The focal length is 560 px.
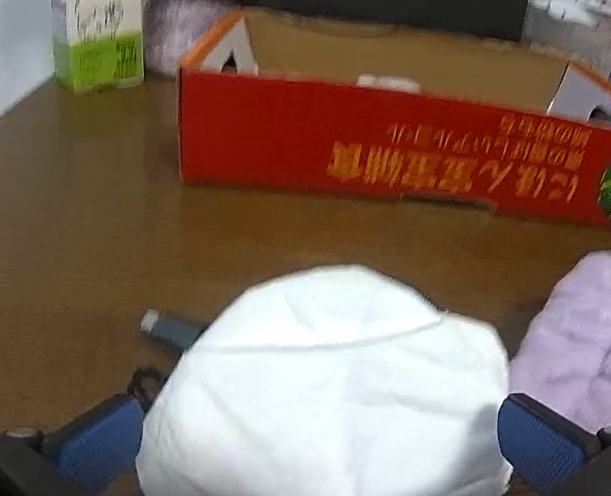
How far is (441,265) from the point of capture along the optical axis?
0.276 meters

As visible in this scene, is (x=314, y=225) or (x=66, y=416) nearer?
(x=66, y=416)

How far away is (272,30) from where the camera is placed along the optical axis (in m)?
0.482

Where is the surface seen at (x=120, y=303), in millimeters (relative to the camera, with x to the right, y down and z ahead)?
(-80, 24, 230)

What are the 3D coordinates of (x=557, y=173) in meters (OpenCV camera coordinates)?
(0.151, -0.046, 0.309)

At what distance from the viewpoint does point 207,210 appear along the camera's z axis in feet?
0.988

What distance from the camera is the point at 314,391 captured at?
0.450 feet

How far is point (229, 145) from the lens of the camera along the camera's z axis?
30.8cm

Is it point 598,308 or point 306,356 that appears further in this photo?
point 598,308

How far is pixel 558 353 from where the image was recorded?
0.162 m

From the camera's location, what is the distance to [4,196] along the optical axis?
0.301m

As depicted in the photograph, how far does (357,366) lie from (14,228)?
0.219 meters

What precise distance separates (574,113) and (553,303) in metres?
0.350

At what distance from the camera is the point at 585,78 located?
449 millimetres

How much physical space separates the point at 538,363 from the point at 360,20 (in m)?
0.412

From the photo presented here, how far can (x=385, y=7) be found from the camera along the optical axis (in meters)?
0.481

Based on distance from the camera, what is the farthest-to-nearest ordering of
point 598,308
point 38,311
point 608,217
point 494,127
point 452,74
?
1. point 452,74
2. point 608,217
3. point 494,127
4. point 38,311
5. point 598,308

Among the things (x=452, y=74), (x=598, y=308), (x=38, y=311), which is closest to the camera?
(x=598, y=308)

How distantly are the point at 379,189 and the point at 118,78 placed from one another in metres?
0.298

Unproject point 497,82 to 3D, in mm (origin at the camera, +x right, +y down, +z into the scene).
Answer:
(184, -160, 497)

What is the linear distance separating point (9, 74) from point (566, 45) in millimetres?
657

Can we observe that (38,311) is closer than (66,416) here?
No

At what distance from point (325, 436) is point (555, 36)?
520mm
